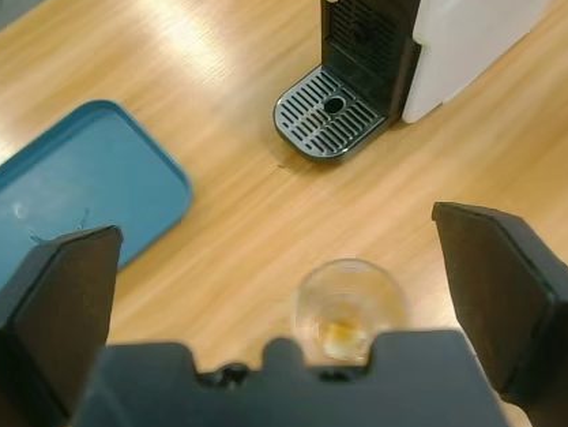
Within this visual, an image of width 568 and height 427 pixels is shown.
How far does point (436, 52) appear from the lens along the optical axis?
305mm

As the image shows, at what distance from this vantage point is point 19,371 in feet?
0.237

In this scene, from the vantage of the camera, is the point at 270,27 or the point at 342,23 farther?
the point at 270,27

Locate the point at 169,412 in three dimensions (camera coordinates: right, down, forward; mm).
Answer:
(-14, 24, 47)

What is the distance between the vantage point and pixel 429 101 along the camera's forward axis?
14.45 inches

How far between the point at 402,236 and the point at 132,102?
0.986 feet

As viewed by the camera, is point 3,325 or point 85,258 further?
point 85,258

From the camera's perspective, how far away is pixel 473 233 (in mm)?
101

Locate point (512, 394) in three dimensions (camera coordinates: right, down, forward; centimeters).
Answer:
(4.8, 3.8, 8.3)

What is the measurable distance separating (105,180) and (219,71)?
0.528ft

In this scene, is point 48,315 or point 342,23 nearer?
point 48,315

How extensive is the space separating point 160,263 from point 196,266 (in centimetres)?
3.4

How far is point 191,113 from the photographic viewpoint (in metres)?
0.416

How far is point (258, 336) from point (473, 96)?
11.66 inches

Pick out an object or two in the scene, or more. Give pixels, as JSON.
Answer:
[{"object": "glass", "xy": [349, 313]}]

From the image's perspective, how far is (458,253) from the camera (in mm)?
108

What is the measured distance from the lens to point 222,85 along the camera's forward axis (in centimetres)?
42.7

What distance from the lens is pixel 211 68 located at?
0.436 meters
